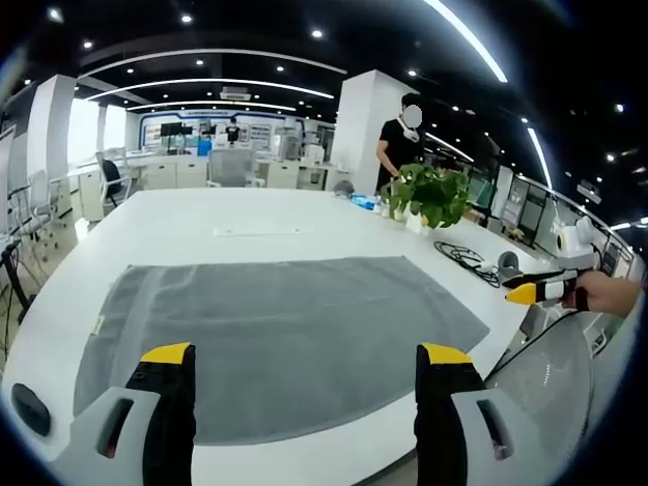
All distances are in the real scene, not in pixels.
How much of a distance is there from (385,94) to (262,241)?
3.703 metres

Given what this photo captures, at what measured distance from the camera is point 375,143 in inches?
126.76

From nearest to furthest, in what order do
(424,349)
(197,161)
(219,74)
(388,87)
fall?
1. (424,349)
2. (197,161)
3. (388,87)
4. (219,74)

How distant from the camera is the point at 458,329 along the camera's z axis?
1.151 feet

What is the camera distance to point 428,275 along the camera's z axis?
1.769 feet

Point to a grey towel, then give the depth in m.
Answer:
(281,326), 0.299 m

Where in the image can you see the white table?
(250, 220)

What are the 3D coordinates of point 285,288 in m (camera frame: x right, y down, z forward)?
(-0.069, 0.082, 0.387)

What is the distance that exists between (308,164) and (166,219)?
8.914 feet

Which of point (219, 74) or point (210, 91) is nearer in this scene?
point (219, 74)

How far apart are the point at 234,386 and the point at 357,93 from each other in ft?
13.965

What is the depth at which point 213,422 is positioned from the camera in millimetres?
144

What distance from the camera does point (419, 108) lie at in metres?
1.459

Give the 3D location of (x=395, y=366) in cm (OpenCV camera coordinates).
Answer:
(10.2, 17.1, 26.2)

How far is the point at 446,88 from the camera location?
281.7 cm

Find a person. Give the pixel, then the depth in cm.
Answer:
[403,140], 165.1 cm

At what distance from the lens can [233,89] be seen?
4811 mm

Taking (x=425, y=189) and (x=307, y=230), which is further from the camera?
(x=425, y=189)

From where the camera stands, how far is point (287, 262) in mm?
473

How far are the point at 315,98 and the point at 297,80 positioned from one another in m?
1.198
